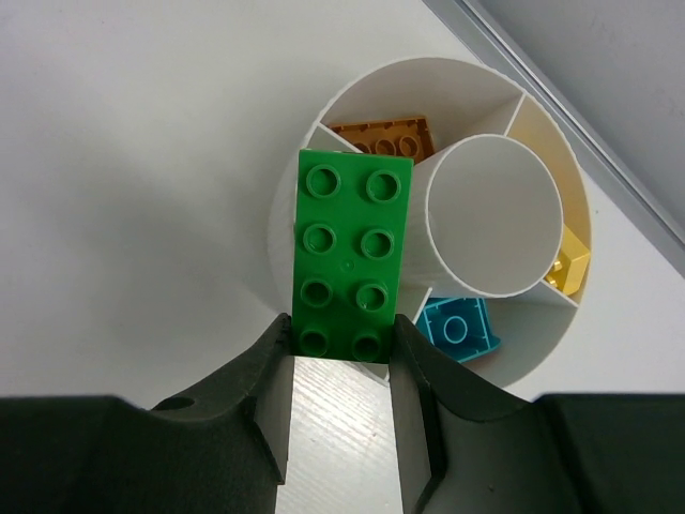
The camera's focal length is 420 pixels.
Question: distance from the metal rail at (557,107) to the spot at pixel (161,199)?
A. 31.9 centimeters
B. 20.4 centimeters
Answer: A

Question: closer one? the yellow brick at (567,268) / the orange brick at (385,137)
A. the yellow brick
B. the orange brick
Answer: A

Question: Given the long green brick at (351,257) and the teal brick at (458,327), return the one farther from the camera.
A. the teal brick
B. the long green brick
Answer: A

Question: which of the metal rail at (557,107) and the round white dish at (321,139) does the camera see from farther away
A. the metal rail
B. the round white dish
Answer: A

Question: What's the z-distance of the spot at pixel (454,174) from the camera?
A. 18.8 centimeters
B. 80.1 centimeters
C. 38.8 centimeters
D. 9.1 centimeters
Answer: A

Question: Depth to the spot at pixel (161,199), please.
A. 50.2 centimeters
B. 109.9 centimeters
C. 23.0 centimeters
Answer: C

Question: Which is farther from the spot the photo was taken from, the spot at pixel (333,70) or the spot at pixel (169,223)?
A. the spot at pixel (169,223)
B. the spot at pixel (333,70)
Answer: B

Question: Can you tell how far the spot at pixel (262,428) is from the camera?
A. 11.5 centimeters
B. 8.1 centimeters
Answer: B

